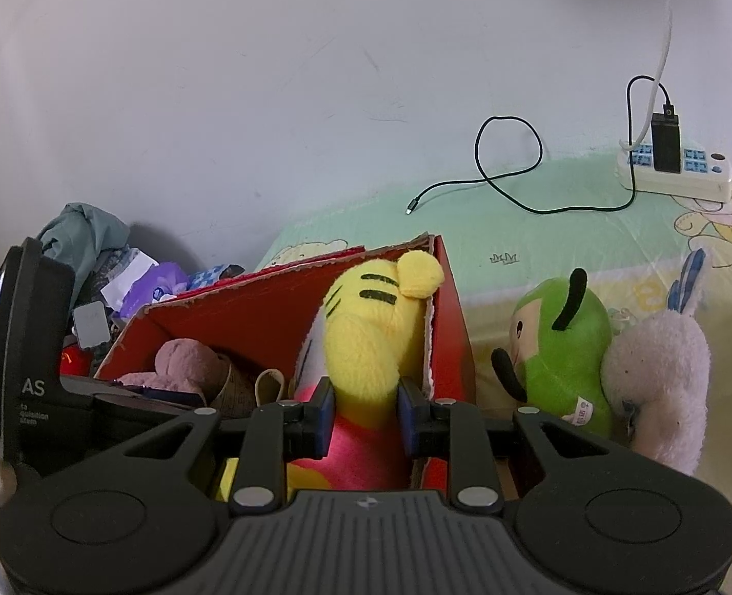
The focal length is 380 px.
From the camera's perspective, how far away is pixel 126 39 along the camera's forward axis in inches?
19.74

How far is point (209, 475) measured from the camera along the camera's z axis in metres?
0.072

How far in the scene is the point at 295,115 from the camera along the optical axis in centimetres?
58.0

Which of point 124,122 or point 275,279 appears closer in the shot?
point 275,279

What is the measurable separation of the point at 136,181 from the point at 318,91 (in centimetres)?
48.6

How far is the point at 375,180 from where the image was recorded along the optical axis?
2.072ft

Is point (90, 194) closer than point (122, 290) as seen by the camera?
No

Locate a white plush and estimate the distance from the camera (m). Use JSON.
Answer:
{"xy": [663, 385], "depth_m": 0.152}

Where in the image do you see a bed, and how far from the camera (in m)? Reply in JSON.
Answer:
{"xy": [549, 237], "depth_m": 0.400}

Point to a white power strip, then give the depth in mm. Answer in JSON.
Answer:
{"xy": [678, 176], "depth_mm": 334}

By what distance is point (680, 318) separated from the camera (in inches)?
6.55

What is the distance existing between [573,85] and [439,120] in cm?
22.1

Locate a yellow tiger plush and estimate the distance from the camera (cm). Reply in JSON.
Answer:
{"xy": [370, 349], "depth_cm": 13.8}

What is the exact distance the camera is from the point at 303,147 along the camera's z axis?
61.6 cm

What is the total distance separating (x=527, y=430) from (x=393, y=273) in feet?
0.347

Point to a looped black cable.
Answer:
(508, 164)

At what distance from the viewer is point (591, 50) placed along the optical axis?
0.399 meters

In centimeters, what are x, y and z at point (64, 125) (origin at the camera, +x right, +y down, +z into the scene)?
(-73.9, -41.6, 64.6)

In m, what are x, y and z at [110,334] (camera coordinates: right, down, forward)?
(-0.458, 0.068, 0.573)

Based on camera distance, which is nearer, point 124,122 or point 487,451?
point 487,451

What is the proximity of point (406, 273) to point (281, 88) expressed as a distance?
52.8 centimetres

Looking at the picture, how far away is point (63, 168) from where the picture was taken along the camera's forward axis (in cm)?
73.3

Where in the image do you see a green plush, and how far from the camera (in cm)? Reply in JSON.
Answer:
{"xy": [565, 355], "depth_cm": 20.1}
